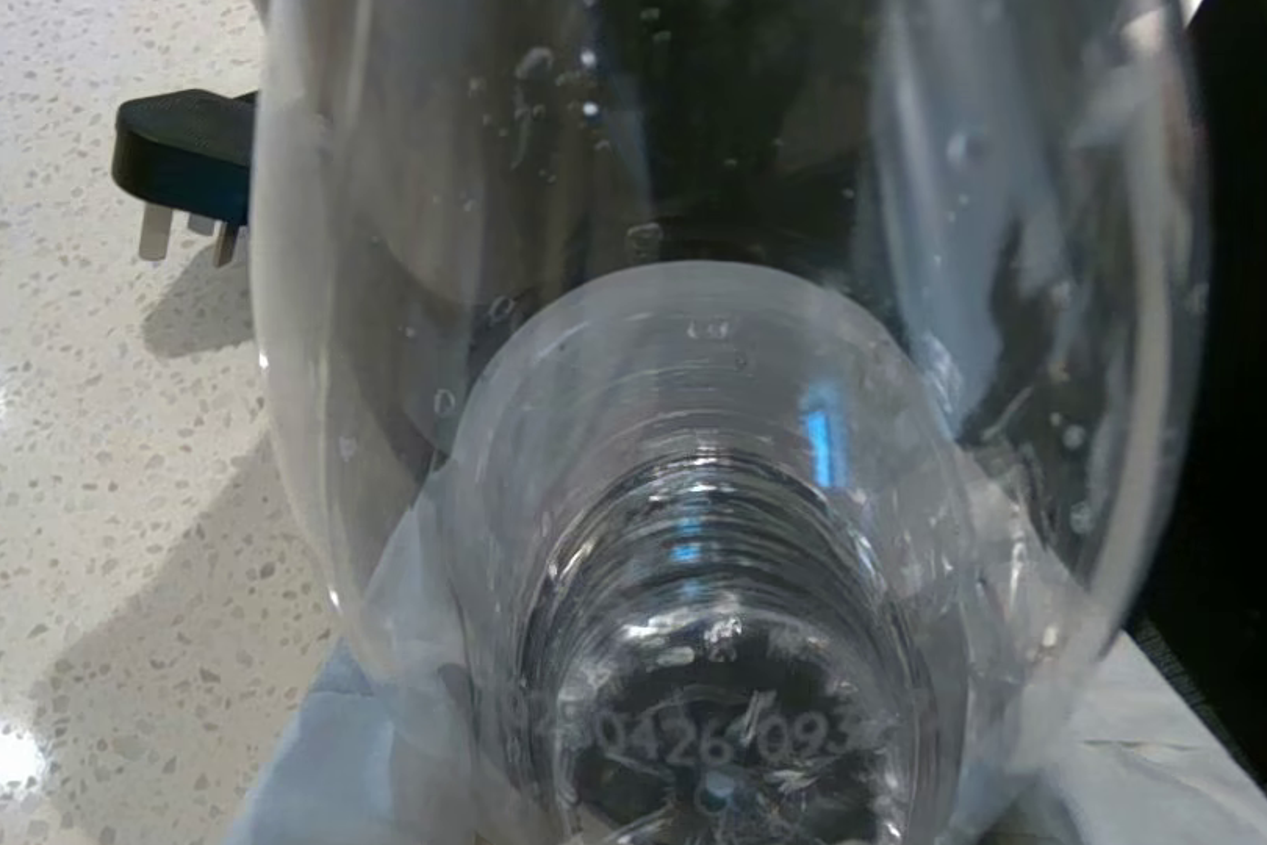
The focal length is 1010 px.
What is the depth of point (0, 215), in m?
0.286
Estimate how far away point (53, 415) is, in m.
0.260
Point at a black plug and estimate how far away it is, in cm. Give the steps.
Position in the image: (185, 155)
Opposite edges: (112, 172), (250, 180)
Size in the image = √((250 − 112)² + (180 − 172)²) = 138 px
True size ≈ 3.0 cm
Depth = focal length × true size ÷ size in the image = 1010 × 3.0 ÷ 138 = 22.0 cm
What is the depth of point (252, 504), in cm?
24.6
